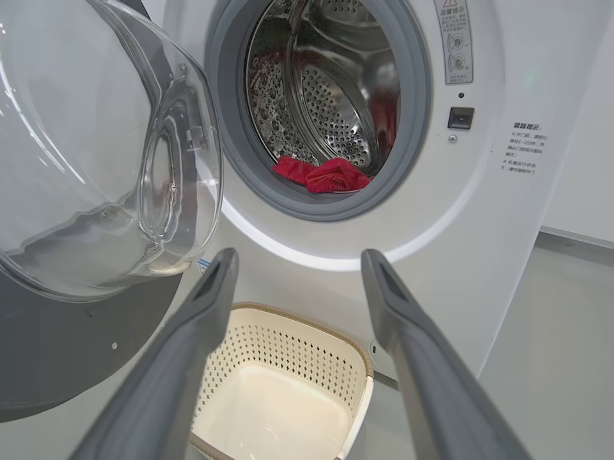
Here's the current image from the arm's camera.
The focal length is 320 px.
Q: Determine whether point (542, 303) is positioned farther from the camera than point (524, 156). Answer yes or no.
A: Yes
Q: i need the depth for point (271, 39)
No need to be exact.
A: From the viewpoint of this photo, point (271, 39) is 62cm away.
Q: How far apart are point (524, 156) and point (271, 39) in real space, point to point? No need to be exact.
A: The distance separating point (524, 156) and point (271, 39) is roughly 53cm.
Q: Is point (229, 90) nearer the camera than point (430, 174), or is it the reverse?
A: Of point (229, 90) and point (430, 174), the camera is closer to point (430, 174).
Q: I want to know how far point (11, 434) is from the camera. No need to be exact.
A: The z-distance from the camera to point (11, 434) is 47cm.
Q: What distance is point (290, 250) from the camera at? No need to be exact.
A: Seen from the camera, point (290, 250) lies at a depth of 51cm.
